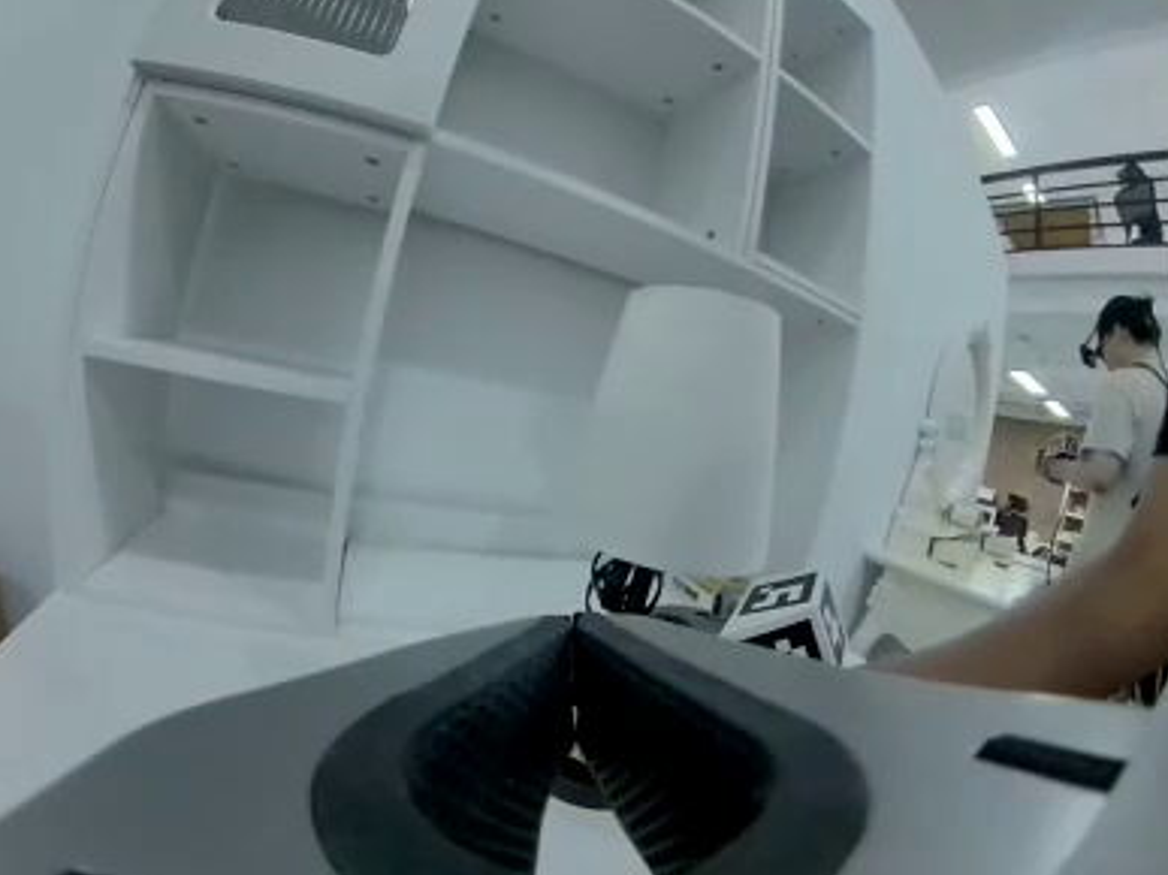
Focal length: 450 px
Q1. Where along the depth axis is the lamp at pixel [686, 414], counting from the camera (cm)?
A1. 27.4

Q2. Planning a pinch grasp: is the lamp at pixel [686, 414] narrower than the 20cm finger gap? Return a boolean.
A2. true

